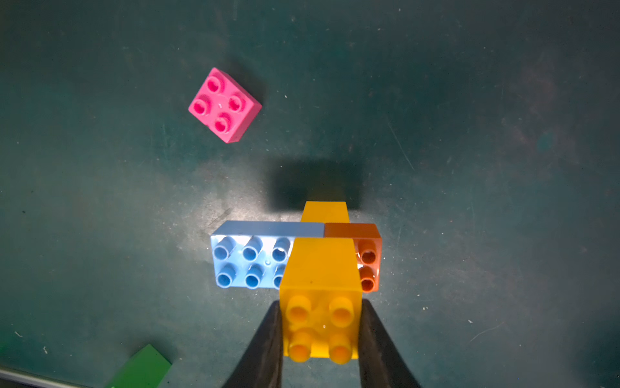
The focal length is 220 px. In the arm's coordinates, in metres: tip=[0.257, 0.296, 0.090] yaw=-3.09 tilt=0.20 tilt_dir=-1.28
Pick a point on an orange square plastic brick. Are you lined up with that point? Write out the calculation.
Orange square plastic brick: at (368, 258)
Where the gripper would land: (315, 314)
Offset right in the picture: about 0.027 m
Offset up in the picture: about 0.012 m
Picture right, in the arm's axes = (cos(yaw), sin(yaw)) = (cos(-3.09), sin(-3.09)) = (-0.999, -0.052)
Picture up, in the arm's axes = (-sin(yaw), cos(yaw)) = (0.052, -0.999)
Move = offset right * picture right + offset up * picture up = 0.027 * (-0.999, -0.052) + 0.012 * (0.052, -0.999) = (-0.026, -0.013) m
New position = tip + move = (0.257, 0.296) + (-0.026, -0.013) = (0.231, 0.283) m
Length of the move = sqrt((-0.026)^2 + (-0.013)^2) = 0.029 m
Lined up (within 0.02 m)? 0.029 >= 0.02, so no
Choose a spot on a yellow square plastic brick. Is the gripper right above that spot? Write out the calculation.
Yellow square plastic brick: at (322, 322)
Where the gripper would land: (315, 314)
Offset right in the picture: about 0.003 m
Offset up in the picture: about 0.010 m (measured parallel to the ground, though from here the point appears below the landing spot)
Picture right, in the arm's axes = (cos(yaw), sin(yaw)) = (cos(-3.09), sin(-3.09)) = (-0.999, -0.052)
Picture up, in the arm's axes = (-sin(yaw), cos(yaw)) = (0.052, -0.999)
Move = offset right * picture right + offset up * picture up = 0.003 * (-0.999, -0.052) + 0.010 * (0.052, -0.999) = (-0.002, -0.010) m
New position = tip + move = (0.257, 0.296) + (-0.002, -0.010) = (0.255, 0.286) m
Length of the move = sqrt((-0.002)^2 + (-0.010)^2) = 0.010 m
Lined up (within 0.02 m)? 0.010 < 0.02, so yes
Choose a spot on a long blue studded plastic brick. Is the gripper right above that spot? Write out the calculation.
Long blue studded plastic brick: at (248, 261)
Where the gripper would land: (315, 314)
Offset right in the picture: about -0.037 m
Offset up in the picture: about 0.009 m
Picture right, in the arm's axes = (cos(yaw), sin(yaw)) = (cos(-3.09), sin(-3.09)) = (-0.999, -0.052)
Picture up, in the arm's axes = (-sin(yaw), cos(yaw)) = (0.052, -0.999)
Move = offset right * picture right + offset up * picture up = -0.037 * (-0.999, -0.052) + 0.009 * (0.052, -0.999) = (0.037, -0.007) m
New position = tip + move = (0.257, 0.296) + (0.037, -0.007) = (0.294, 0.289) m
Length of the move = sqrt(0.037^2 + (-0.007)^2) = 0.038 m
Lined up (within 0.02 m)? 0.038 >= 0.02, so no
